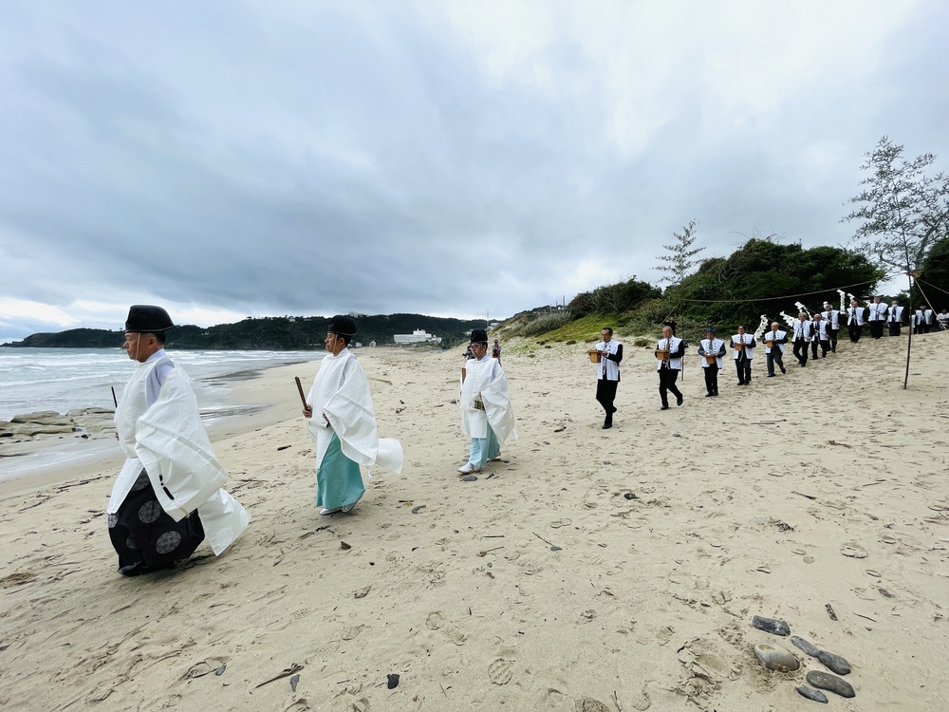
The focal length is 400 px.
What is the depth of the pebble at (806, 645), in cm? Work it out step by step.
Edges: (791, 637), (818, 654)
Real span ~ 18.7 cm
Span in the image = sqrt((818 - 791)**2 + (654 - 637)**2) = 32 px
Distance from the camera = focal length * real span / span in the image = 400 * 18.7 / 32 = 233.8 cm
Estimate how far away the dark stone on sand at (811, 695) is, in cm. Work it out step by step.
Edges: (795, 688), (828, 699)
Real span ~ 17.8 cm
Span in the image = sqrt((828 - 795)**2 + (699 - 688)**2) = 35 px
Distance from the camera = focal length * real span / span in the image = 400 * 17.8 / 35 = 203.4 cm
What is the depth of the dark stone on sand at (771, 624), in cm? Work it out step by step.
Edges: (751, 622), (790, 629)
Real span ~ 24.5 cm
Span in the image = sqrt((790 - 751)**2 + (629 - 622)**2) = 40 px
Distance from the camera = focal length * real span / span in the image = 400 * 24.5 / 40 = 245.0 cm
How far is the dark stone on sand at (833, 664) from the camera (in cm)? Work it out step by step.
Edges: (815, 654), (851, 671)
Real span ~ 21.5 cm
Span in the image = sqrt((851 - 815)**2 + (671 - 654)**2) = 40 px
Distance from the camera = focal length * real span / span in the image = 400 * 21.5 / 40 = 215.0 cm
